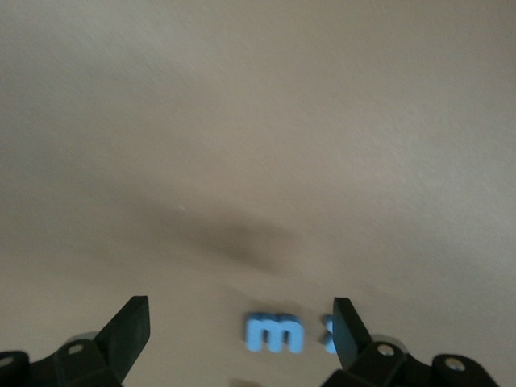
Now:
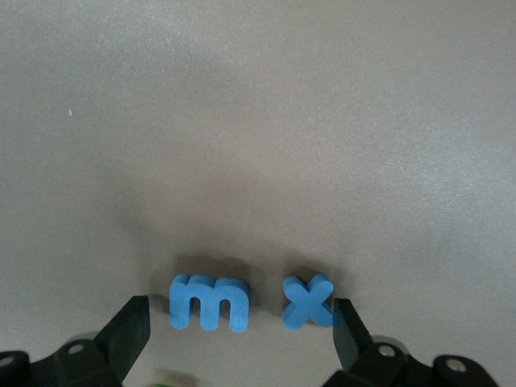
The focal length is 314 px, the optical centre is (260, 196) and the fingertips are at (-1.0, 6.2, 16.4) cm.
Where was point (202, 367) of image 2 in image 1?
[267, 378]
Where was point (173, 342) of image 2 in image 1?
[248, 361]
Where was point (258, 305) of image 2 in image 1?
[309, 333]
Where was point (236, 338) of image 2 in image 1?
[293, 357]
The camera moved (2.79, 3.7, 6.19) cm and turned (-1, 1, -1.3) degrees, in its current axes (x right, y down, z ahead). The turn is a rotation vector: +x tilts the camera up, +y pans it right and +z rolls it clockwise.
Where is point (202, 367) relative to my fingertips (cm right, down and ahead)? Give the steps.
Match in image 1: (267, 378)
Lens distortion: small
Without the rotation = (267, 378) rotated by (1, -1, 1.3) degrees = (257, 371)
Parallax in x = 257 - 202 = 55 px
Pixels from centre = 257 - 260 = -3 px
Depth = (focal length × move right - pixels from centre × move ahead) / parallax = (314 × 2.79 - (-3) × 6.19) / 55 = (876.06 - (-18.57)) / 55 = 894.63 / 55 = 16.3 cm
Right of the camera = (x - centre x) × depth / focal length = (202 - 260) × 16.3 / 314 = -3.0 cm
Down from the camera = (y - centre y) × depth / focal length = (367 - 196) × 16.3 / 314 = 8.9 cm
Offset = (right, down, depth) - fingertips = (-3.0, 8.9, 16.3) - (-1.0, 6.2, 16.4) = (-2.0, 2.7, -0.1) cm
If I closed now, would that point be between the fingertips? no
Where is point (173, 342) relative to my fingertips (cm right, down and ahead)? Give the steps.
Match in image 1: (248, 361)
Lens distortion: small
Without the rotation = (248, 361) rotated by (1, -1, 1.3) degrees = (239, 354)
Parallax in x = 239 - 173 = 66 px
Pixels from centre = 239 - 260 = -21 px
Depth = (focal length × move right - pixels from centre × move ahead) / parallax = (314 × 2.79 - (-21) × 6.19) / 66 = (876.06 - (-129.99)) / 66 = 1006.05 / 66 = 15.2 cm
Right of the camera = (x - centre x) × depth / focal length = (173 - 260) × 15.2 / 314 = -4.2 cm
Down from the camera = (y - centre y) × depth / focal length = (342 - 196) × 15.2 / 314 = 7.1 cm
Offset = (right, down, depth) - fingertips = (-4.2, 7.1, 15.2) - (-1.0, 6.2, 16.4) = (-3.2, 0.9, -1.2) cm
If I closed now, would that point be between the fingertips? maybe
